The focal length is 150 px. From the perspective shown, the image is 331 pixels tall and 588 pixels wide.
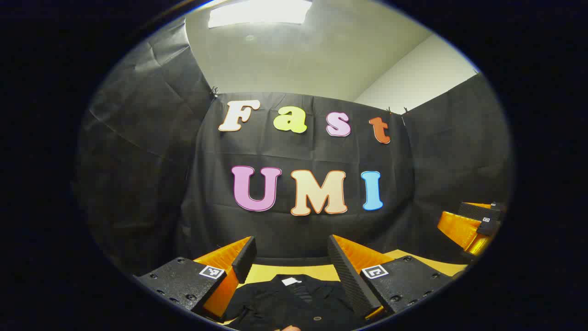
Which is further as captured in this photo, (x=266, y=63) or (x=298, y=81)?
(x=298, y=81)

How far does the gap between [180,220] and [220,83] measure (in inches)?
96.64

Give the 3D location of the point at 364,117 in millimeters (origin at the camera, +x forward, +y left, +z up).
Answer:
(1019, -578, 456)

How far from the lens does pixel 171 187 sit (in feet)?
1.97

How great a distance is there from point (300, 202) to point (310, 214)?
0.10 metres

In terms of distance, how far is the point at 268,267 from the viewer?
55.9 cm

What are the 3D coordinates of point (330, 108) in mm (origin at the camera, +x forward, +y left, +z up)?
(1024, -282, 514)

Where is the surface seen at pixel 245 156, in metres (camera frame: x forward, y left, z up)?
(0.864, 0.295, 0.074)

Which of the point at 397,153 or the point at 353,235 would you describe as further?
the point at 397,153

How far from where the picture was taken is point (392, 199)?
2.616 feet

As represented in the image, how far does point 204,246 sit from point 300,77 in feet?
8.43

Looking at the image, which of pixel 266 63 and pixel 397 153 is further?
pixel 266 63

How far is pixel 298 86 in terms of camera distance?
207.2 centimetres

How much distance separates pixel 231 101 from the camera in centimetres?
101.2

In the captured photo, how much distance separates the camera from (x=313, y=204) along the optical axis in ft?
2.60

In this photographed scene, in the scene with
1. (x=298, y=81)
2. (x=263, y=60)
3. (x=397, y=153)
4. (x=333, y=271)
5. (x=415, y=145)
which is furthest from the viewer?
(x=298, y=81)

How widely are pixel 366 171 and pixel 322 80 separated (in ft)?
6.20

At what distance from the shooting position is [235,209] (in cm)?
76.7

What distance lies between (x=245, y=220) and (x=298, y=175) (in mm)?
432

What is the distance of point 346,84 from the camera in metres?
1.90

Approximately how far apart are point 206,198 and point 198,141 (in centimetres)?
46.0

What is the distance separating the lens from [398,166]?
0.86m

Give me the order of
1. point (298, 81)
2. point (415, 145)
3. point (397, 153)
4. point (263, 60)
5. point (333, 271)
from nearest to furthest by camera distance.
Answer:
point (333, 271), point (415, 145), point (397, 153), point (263, 60), point (298, 81)
